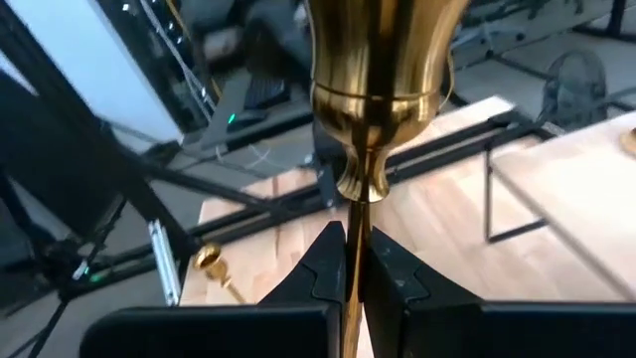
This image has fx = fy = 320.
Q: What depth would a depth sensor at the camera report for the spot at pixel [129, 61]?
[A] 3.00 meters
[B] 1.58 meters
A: A
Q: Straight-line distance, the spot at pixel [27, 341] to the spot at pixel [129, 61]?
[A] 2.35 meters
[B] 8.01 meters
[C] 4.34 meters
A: A
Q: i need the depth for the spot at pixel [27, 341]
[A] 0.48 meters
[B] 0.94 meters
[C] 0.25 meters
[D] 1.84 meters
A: D
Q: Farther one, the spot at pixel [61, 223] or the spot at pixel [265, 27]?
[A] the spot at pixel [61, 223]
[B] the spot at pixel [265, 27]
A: A
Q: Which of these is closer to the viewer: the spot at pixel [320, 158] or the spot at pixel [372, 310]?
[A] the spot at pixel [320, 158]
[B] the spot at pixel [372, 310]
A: B
